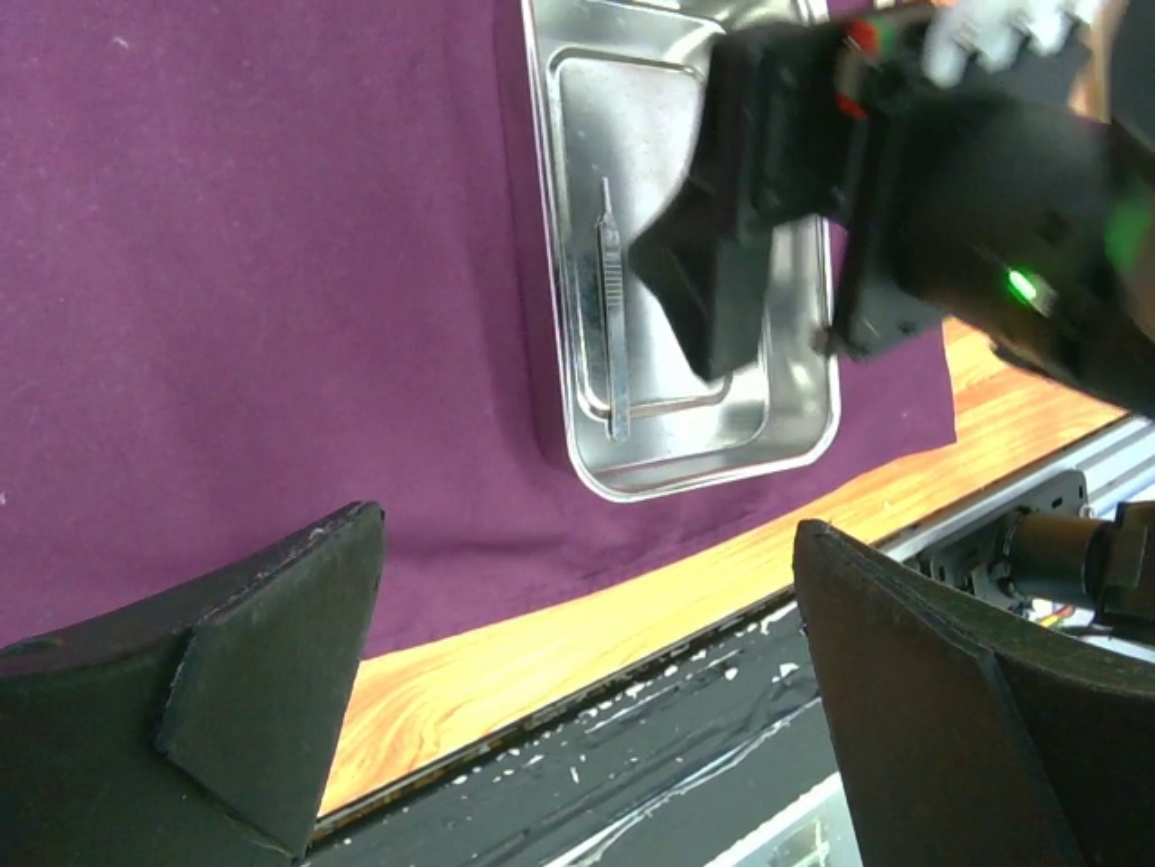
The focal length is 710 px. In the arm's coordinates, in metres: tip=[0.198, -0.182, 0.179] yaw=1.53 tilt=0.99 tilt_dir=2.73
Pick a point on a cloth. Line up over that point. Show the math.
Cloth: at (262, 324)
Where the gripper would land: (398, 486)
Error right in the image: about -0.055 m
Error up in the image: about 0.062 m
Image right, in the arm's axes = (cos(yaw), sin(yaw)) = (cos(1.53), sin(1.53)) = (0.041, 0.999)
Image up, in the arm's axes = (-sin(yaw), cos(yaw)) = (-0.999, 0.041)
Move = error right * image right + error up * image up = -0.055 * (0.041, 0.999) + 0.062 * (-0.999, 0.041) = (-0.064, -0.052) m
Goal = tip + move = (0.198, -0.182) + (-0.064, -0.052) = (0.134, -0.234) m
Distance to move = sqrt((-0.064)^2 + (-0.052)^2) = 0.082 m
Already lined up (within 0.02 m)? 0.082 >= 0.02, so no
